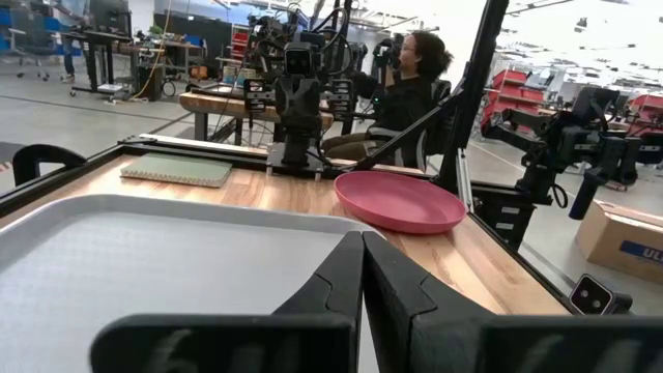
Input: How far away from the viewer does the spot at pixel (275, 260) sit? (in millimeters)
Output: 436 millimetres
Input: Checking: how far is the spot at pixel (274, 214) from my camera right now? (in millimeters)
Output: 522 millimetres
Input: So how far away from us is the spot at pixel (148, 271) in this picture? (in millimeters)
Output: 373 millimetres
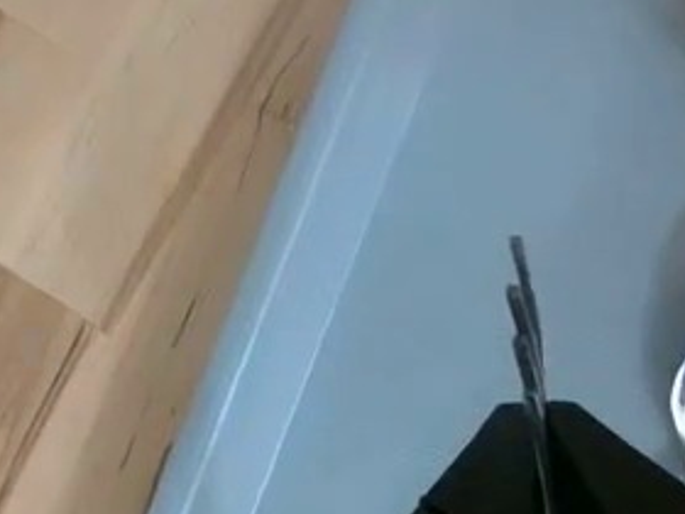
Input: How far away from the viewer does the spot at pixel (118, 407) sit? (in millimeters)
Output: 233 millimetres
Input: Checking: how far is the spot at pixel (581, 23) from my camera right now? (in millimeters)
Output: 210 millimetres
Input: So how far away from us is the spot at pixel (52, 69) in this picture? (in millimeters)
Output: 243 millimetres
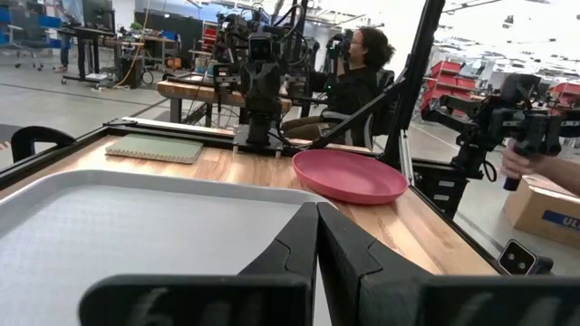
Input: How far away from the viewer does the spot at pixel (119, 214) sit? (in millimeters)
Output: 417 millimetres
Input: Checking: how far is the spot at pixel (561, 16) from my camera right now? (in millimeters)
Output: 4286 millimetres
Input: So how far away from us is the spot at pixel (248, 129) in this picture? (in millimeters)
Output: 757 millimetres
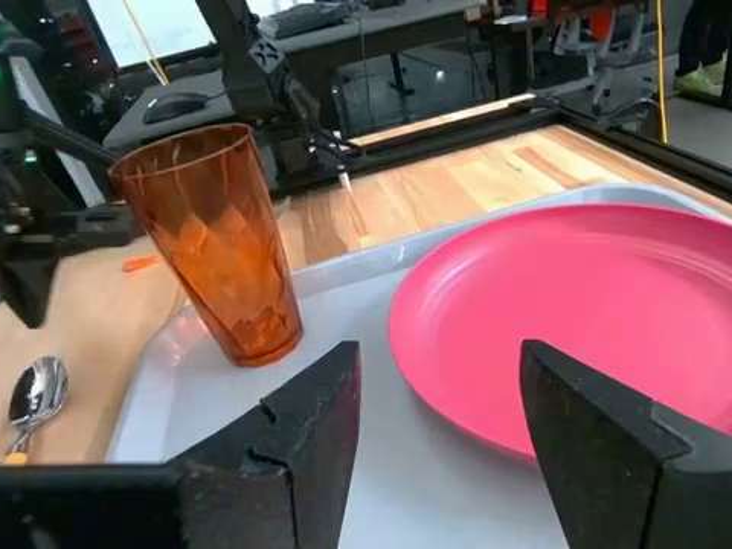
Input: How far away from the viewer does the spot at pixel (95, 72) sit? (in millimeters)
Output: 3038 millimetres
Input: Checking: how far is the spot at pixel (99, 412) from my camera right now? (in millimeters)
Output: 372 millimetres
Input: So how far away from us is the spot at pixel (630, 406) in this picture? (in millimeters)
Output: 71 millimetres
